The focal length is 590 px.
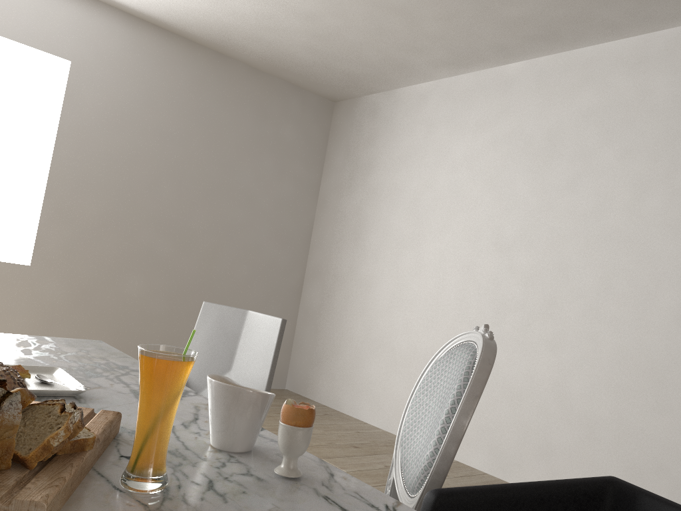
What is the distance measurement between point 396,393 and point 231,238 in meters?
1.63

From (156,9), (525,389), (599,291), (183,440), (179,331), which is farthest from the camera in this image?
(179,331)

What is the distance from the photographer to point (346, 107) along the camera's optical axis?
474cm

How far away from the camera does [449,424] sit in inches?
43.2

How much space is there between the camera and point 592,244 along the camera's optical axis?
2986 millimetres

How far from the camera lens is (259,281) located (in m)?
4.52

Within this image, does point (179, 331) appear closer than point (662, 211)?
No

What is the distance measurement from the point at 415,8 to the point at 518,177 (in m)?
1.10

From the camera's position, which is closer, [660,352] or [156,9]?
[660,352]

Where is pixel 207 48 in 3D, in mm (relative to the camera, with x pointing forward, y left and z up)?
(4140, 931, 1449)

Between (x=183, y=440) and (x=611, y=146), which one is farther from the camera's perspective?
(x=611, y=146)

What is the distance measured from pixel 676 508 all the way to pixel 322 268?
373cm

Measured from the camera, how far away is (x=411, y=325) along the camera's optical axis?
12.5 feet

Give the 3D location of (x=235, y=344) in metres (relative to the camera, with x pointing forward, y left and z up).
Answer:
(1.87, 0.33, -0.28)

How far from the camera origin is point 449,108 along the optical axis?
12.8 feet

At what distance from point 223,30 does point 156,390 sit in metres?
3.55

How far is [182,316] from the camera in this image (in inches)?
163

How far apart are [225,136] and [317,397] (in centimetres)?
204

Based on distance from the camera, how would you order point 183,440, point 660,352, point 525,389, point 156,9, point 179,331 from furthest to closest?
point 179,331, point 156,9, point 525,389, point 660,352, point 183,440

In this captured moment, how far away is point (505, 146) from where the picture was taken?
11.5ft

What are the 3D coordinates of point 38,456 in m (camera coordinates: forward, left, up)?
(0.62, 0.32, -0.21)

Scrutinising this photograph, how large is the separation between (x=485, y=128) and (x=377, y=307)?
4.54 feet

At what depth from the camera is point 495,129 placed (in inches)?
141
